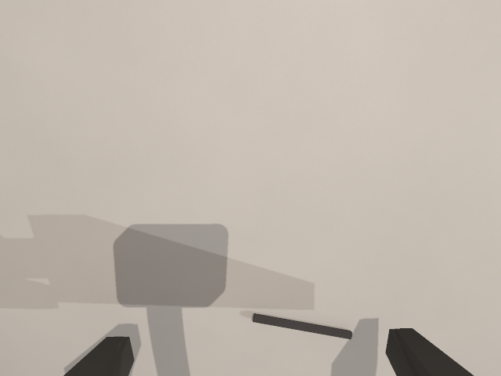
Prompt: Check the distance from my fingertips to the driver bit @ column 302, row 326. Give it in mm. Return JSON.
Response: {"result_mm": 27}

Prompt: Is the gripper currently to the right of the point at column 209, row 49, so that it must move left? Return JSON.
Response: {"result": true}

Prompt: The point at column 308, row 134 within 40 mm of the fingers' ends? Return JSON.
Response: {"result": false}

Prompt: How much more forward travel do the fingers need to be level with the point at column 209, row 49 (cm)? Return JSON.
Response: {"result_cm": 2.3}

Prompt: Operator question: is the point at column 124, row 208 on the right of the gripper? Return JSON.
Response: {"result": false}

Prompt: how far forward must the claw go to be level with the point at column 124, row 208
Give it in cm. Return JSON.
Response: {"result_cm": 2.3}

